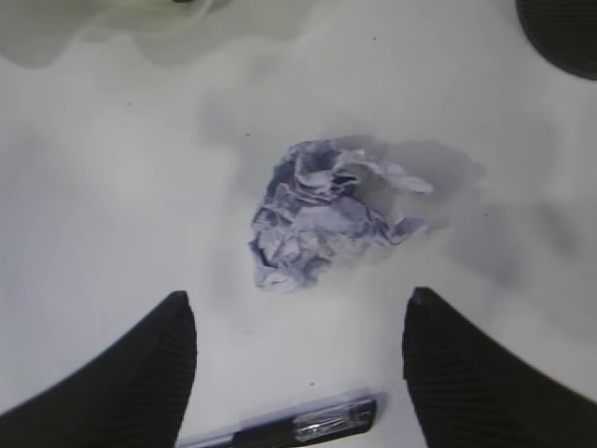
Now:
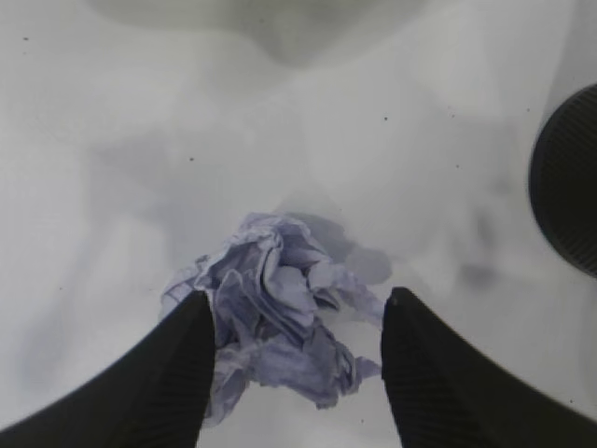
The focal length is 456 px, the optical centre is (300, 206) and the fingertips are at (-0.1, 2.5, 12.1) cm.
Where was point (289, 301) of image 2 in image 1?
[316, 183]
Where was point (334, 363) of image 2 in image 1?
[365, 215]
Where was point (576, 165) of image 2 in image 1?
out of view
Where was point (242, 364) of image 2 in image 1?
[293, 233]
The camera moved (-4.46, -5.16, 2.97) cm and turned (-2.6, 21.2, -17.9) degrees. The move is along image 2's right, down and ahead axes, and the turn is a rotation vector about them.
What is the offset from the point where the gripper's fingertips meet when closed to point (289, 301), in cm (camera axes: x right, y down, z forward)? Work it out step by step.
In image 1: (316, 183)
Lens distortion: small
Without the rotation = (316, 183) rotated by (2.6, -21.2, 17.9) degrees = (154, 139)
Disparity in y = 139 - 301 = -162 px
Pixels from centre = 139 - 206 = -67 px
Depth = (focal length * move down - pixels from centre * move ahead) / disparity = (456 * (-5.16) - (-67) * 2.97) / (-162) = (-2352.96 - (-198.99)) / (-162) = -2153.97 / (-162) = 13.3 cm
Right of the camera = (x - centre x) * depth / focal length = (289 - 300) * 13.3 / 456 = -0.3 cm
Down from the camera = (y - centre y) * depth / focal length = (301 - 206) * 13.3 / 456 = 2.8 cm
From the fingertips = (right, down, depth) - fingertips = (-0.3, 2.8, 13.3) - (-0.1, 2.5, 12.1) = (-0.2, 0.3, 1.2) cm
Between the fingers? maybe
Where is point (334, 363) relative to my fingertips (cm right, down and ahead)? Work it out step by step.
In image 1: (365, 215)
Lens distortion: small
Without the rotation = (365, 215) rotated by (2.6, -21.2, 17.9) degrees = (194, 188)
Disparity in y = 188 - 363 = -175 px
Pixels from centre = 188 - 206 = -18 px
Depth = (focal length * move down - pixels from centre * move ahead) / disparity = (456 * (-5.16) - (-18) * 2.97) / (-175) = (-2352.96 - (-53.46)) / (-175) = -2299.5 / (-175) = 13.1 cm
Right of the camera = (x - centre x) * depth / focal length = (334 - 300) * 13.1 / 456 = 1.0 cm
Down from the camera = (y - centre y) * depth / focal length = (363 - 206) * 13.1 / 456 = 4.5 cm
From the fingertips = (right, down, depth) - fingertips = (1.0, 4.5, 13.1) - (-0.1, 2.5, 12.1) = (1.1, 2.0, 1.0) cm
Between the fingers? no
